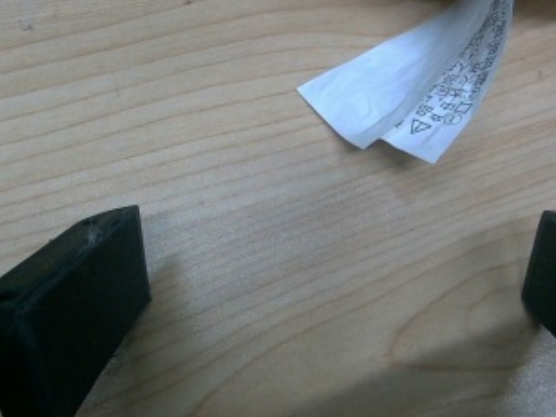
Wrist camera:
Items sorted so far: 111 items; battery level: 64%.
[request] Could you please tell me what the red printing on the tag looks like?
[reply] The printing on the tag is actually dark, not red.
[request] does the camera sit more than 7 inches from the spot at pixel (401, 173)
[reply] no
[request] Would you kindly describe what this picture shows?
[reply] A white printed tag hangs over a light wood-grain surface, with two dark gripper fingers at the left and right edges.
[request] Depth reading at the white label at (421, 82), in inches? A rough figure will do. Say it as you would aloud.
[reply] five inches
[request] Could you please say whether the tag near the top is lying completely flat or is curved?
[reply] It is curved rather than completely flat.
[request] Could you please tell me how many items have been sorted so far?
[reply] 111 items
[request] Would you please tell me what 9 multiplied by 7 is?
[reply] 63
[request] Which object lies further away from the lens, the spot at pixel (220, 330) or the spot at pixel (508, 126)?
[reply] the spot at pixel (508, 126)
